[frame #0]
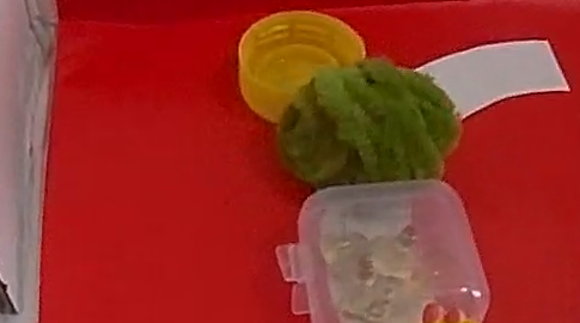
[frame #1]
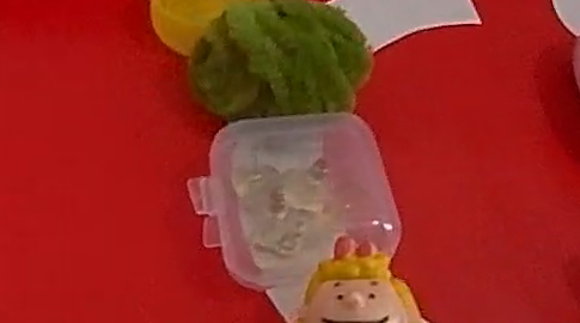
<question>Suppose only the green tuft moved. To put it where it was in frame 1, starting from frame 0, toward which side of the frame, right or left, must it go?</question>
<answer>left</answer>
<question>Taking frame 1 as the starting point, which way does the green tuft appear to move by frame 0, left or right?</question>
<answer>right</answer>
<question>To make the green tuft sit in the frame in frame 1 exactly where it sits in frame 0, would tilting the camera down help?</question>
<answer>no</answer>
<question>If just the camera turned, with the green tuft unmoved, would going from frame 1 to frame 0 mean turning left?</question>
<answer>yes</answer>
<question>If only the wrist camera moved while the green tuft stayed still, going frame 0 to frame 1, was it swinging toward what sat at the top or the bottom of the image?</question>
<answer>the bottom</answer>
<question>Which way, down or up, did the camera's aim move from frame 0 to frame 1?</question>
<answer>down</answer>
